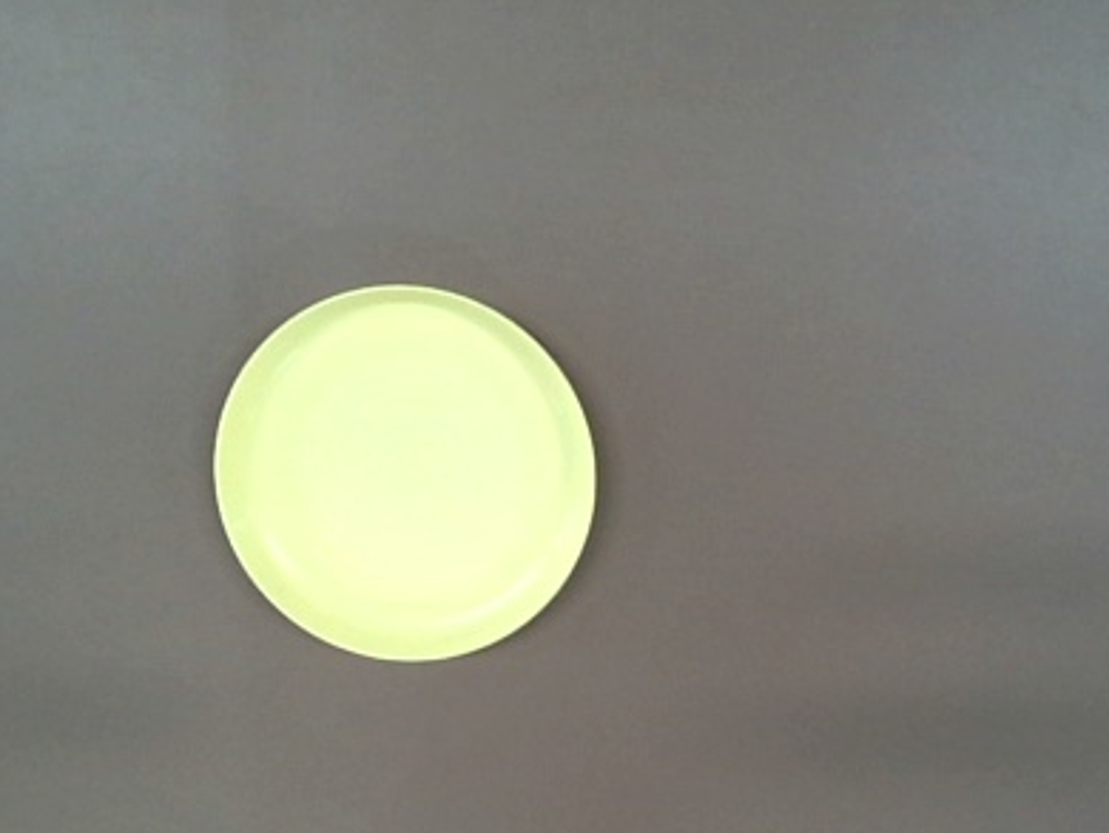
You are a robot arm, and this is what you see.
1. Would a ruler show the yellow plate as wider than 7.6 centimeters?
Yes.
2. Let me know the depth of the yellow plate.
Approximately 54.8 centimeters.
